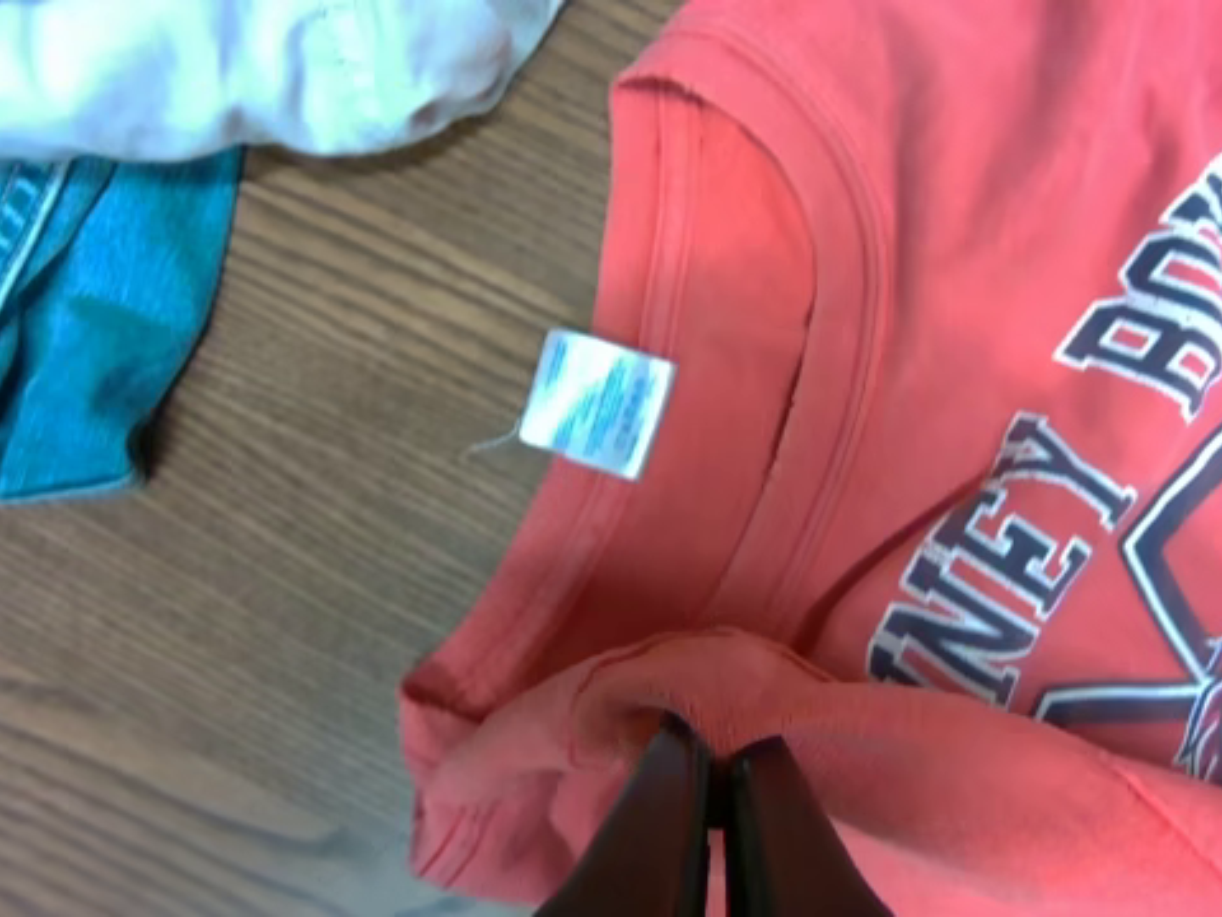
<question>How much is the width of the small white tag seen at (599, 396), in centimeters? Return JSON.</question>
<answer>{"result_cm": 3.6}</answer>
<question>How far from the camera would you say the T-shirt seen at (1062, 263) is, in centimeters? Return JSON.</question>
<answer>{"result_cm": 21.9}</answer>
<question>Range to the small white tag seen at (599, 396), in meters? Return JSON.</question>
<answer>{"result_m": 0.223}</answer>
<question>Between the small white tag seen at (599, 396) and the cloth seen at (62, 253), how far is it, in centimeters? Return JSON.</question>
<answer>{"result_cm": 14.5}</answer>
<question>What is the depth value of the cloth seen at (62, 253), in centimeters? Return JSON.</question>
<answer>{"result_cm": 21.5}</answer>
